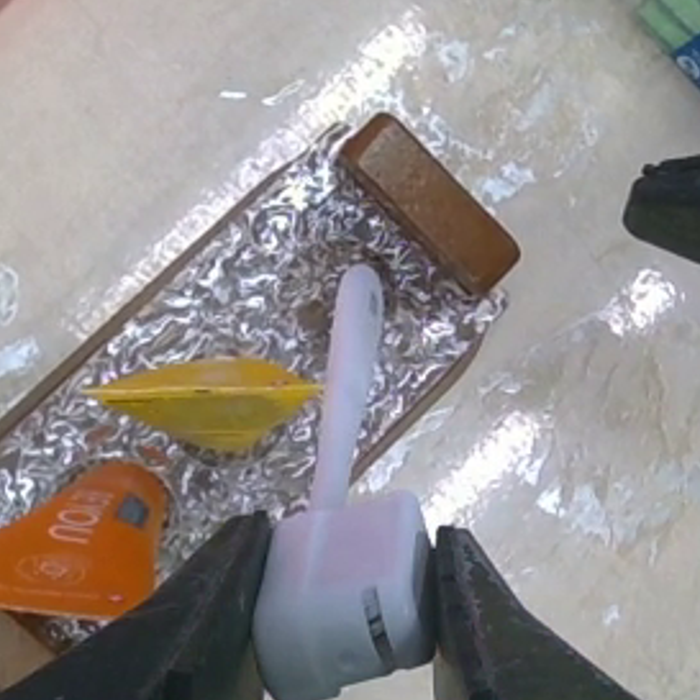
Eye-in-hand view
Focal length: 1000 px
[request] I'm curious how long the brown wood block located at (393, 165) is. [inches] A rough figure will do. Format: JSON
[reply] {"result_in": 2}
